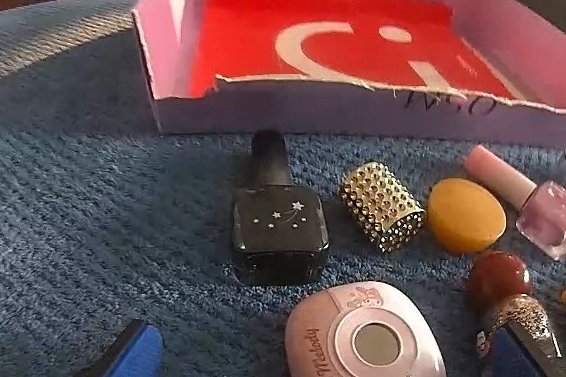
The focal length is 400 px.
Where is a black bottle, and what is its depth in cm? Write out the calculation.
Location: (279, 229)
Edges: (233, 208), (322, 208)
Size in pixels = 322 - 233 = 89 px
Physical size ≈ 3.3 cm
Distance from the camera = focal length * physical size / size in pixels = 400 * 3.3 / 89 = 14.8 cm
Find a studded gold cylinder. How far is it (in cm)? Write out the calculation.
Location: (375, 197)
Edges: (352, 170), (409, 239)
Size in pixels = sqrt((409 - 352)^2 + (239 - 170)^2) = 89 px
Physical size ≈ 3.7 cm
Distance from the camera = focal length * physical size / size in pixels = 400 * 3.7 / 89 = 16.6 cm
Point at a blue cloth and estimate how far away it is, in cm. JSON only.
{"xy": [4, 206], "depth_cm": 14.2}
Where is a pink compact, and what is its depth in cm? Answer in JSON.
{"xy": [365, 357], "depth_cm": 10.6}
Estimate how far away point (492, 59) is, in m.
0.369
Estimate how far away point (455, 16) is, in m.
0.388
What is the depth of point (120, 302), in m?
0.127
